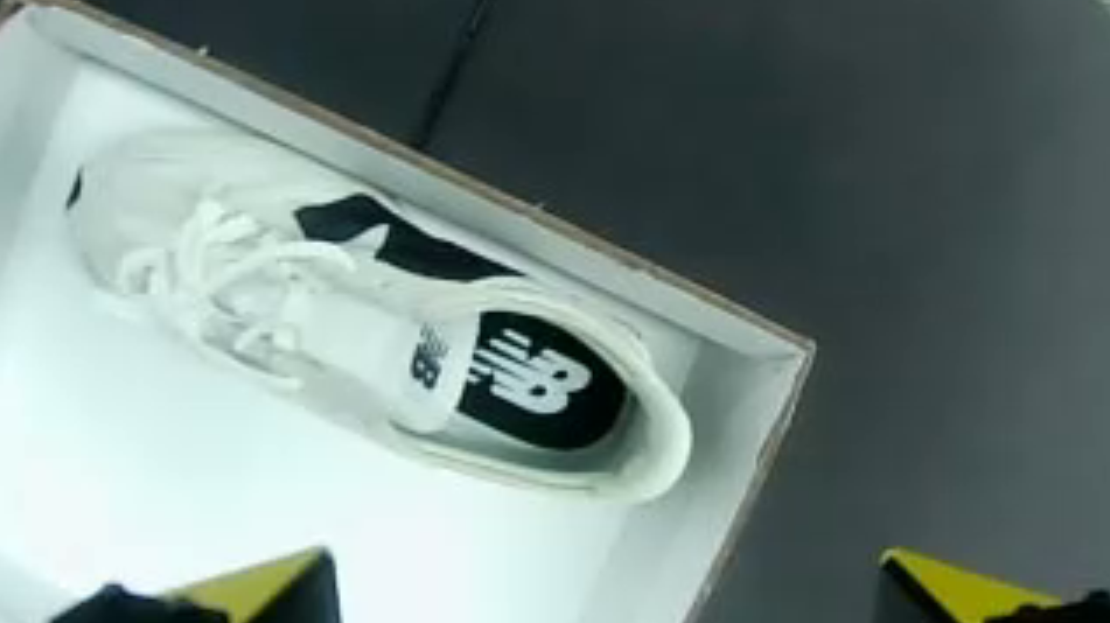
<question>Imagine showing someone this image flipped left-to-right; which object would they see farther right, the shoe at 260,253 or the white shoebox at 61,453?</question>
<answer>The white shoebox.</answer>
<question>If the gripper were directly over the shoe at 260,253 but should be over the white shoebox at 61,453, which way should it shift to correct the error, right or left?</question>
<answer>Left.</answer>
